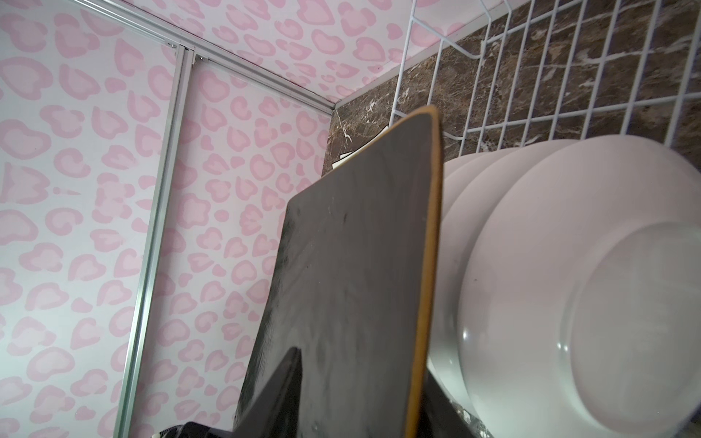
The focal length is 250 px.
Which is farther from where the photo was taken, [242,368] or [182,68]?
[242,368]

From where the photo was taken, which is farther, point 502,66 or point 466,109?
point 466,109

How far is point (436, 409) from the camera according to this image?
6.2cm

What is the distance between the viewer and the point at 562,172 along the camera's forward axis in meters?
0.126

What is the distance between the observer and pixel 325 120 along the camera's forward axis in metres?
0.816

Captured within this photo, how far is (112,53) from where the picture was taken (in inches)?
21.27

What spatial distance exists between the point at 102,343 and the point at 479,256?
2.770 ft

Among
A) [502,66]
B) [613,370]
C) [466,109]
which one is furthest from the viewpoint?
[466,109]

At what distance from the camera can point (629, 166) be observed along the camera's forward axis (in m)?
0.124

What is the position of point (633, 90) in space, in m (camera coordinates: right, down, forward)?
(0.250, -0.106, 0.214)

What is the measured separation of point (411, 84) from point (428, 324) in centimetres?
50.0

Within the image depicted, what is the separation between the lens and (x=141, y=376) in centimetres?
63.2

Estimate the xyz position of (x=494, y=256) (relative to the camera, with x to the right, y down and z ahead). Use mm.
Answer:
(76, 18, 126)

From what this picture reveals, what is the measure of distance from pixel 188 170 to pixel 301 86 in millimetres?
383

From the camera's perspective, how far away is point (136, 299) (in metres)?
0.606

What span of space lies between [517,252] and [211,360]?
2.793 ft

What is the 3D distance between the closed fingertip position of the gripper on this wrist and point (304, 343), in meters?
0.041

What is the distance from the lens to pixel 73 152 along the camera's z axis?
1.734 ft

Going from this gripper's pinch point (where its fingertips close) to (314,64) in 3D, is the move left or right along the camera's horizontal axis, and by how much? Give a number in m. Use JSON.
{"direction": "left", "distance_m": 0.084}

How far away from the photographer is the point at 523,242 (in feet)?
0.403

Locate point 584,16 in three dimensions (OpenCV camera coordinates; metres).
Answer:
(0.251, -0.202, 0.259)

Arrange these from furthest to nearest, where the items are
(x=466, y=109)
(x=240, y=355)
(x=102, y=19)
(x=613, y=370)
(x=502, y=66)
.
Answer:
(x=240, y=355)
(x=102, y=19)
(x=466, y=109)
(x=502, y=66)
(x=613, y=370)

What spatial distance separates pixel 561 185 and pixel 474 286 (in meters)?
0.065

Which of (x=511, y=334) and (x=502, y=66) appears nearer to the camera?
(x=511, y=334)

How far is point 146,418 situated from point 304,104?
93.3cm

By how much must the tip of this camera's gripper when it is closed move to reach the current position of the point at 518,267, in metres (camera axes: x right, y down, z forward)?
(0.086, -0.028, 0.028)

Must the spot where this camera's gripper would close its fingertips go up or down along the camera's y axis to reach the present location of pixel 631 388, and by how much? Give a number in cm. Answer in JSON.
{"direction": "down", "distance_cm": 2.8}
